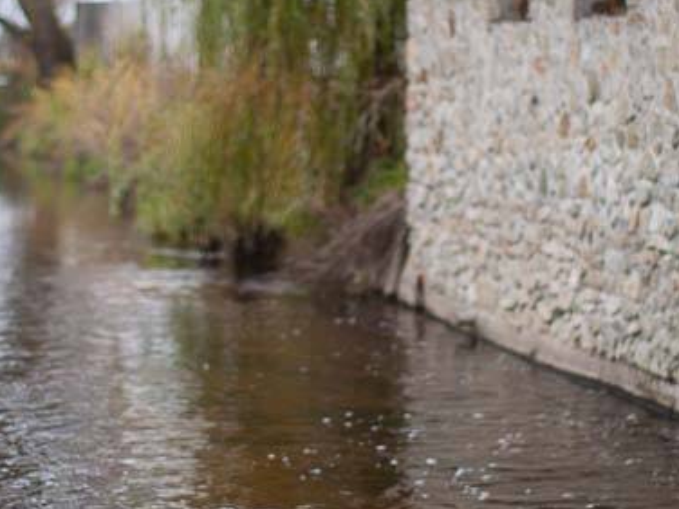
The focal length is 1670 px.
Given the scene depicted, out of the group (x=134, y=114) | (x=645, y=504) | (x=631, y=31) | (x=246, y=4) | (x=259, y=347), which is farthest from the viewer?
(x=134, y=114)

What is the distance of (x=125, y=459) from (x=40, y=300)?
5457mm

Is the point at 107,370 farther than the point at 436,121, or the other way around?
the point at 436,121

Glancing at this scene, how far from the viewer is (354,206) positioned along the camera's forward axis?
1480 cm

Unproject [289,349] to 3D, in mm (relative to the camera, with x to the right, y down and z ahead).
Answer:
(-333, 630, 11153)

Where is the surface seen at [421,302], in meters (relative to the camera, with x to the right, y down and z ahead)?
(0.62, 0.36, 12.82)

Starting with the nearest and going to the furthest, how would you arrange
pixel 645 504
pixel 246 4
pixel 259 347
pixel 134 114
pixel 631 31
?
pixel 645 504, pixel 631 31, pixel 259 347, pixel 246 4, pixel 134 114

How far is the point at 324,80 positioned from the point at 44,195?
32.5 feet

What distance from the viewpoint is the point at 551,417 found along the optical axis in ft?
29.3

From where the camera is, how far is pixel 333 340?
11.5m

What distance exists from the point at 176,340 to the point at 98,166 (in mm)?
13274

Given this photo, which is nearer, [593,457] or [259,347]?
[593,457]

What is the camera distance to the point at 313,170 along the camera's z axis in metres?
14.7

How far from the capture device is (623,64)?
9.29 meters

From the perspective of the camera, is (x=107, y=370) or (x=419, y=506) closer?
(x=419, y=506)

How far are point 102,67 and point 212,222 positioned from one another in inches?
438

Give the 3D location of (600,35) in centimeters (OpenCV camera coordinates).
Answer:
(148, -125, 956)

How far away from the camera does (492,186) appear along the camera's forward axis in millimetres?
11185

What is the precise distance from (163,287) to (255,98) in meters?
1.81

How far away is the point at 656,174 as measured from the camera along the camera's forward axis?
8956mm

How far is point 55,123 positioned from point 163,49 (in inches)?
545

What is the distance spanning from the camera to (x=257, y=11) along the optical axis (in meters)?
14.0

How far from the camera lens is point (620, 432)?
856 centimetres
